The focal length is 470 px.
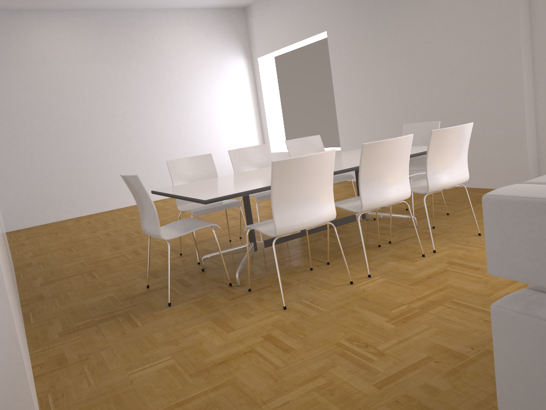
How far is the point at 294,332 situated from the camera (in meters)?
2.61

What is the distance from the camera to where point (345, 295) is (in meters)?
3.03

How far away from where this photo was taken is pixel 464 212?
468 cm

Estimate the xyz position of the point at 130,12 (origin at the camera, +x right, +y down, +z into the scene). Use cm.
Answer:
(-256, -329, 853)

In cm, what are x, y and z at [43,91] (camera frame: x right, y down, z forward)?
(-382, -173, 789)

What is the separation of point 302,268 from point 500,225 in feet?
7.82

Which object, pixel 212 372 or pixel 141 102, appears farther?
pixel 141 102

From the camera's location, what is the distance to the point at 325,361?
2256 mm

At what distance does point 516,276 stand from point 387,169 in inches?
77.3

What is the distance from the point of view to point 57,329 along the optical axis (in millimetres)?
3155

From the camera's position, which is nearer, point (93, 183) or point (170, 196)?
point (170, 196)

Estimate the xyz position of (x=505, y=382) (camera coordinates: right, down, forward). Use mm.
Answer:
(731, 589, 1489)

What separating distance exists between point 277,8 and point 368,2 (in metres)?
2.42

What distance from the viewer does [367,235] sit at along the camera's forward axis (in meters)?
4.38

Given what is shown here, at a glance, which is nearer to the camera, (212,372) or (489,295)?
(212,372)

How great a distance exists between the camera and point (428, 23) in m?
5.92

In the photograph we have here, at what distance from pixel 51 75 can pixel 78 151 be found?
133 centimetres

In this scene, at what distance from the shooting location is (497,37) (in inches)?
204

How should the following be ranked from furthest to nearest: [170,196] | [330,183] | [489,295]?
[170,196] > [330,183] > [489,295]

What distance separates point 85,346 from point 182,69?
7105mm

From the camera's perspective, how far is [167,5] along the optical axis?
28.3ft

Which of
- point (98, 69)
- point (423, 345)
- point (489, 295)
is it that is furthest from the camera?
point (98, 69)

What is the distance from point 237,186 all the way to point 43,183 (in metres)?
5.74
